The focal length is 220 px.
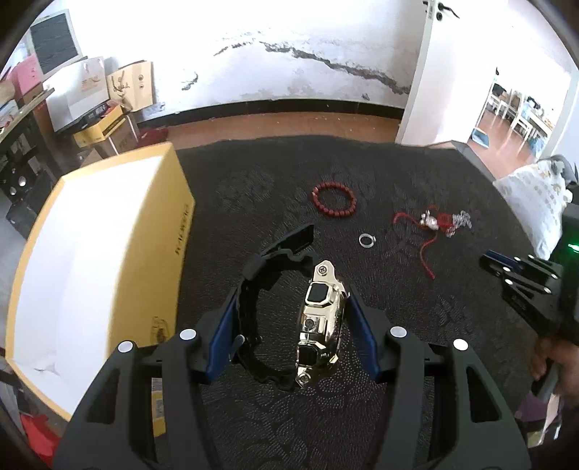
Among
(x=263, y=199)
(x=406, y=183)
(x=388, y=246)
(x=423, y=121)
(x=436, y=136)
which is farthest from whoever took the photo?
(x=436, y=136)

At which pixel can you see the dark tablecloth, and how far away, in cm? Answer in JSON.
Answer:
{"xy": [398, 173], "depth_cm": 35.9}

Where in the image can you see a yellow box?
(97, 253)

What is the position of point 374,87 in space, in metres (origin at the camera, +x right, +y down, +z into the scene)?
(0.604, -1.057, 1.256)

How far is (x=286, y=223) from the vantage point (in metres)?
0.290

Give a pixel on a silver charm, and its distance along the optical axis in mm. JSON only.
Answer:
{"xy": [428, 222], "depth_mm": 285}

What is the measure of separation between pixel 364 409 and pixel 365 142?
1.479 feet

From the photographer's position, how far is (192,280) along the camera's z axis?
242 mm

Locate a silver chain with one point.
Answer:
(460, 222)

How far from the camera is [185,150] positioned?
1.302 ft

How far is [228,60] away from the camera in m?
1.049

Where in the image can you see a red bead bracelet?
[333, 199]

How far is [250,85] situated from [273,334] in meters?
1.505

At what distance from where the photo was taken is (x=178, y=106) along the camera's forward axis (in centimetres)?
124.9

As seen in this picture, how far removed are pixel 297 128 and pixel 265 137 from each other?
981 mm

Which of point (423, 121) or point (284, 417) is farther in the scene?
point (423, 121)

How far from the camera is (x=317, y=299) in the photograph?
3.49 inches

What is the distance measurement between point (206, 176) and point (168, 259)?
0.595 feet

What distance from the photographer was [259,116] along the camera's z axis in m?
1.372

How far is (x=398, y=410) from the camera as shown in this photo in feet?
0.133

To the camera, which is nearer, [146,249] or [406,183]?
[146,249]

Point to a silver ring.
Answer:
(367, 239)

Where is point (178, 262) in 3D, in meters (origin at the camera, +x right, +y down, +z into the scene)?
(-0.132, 0.033, 0.238)
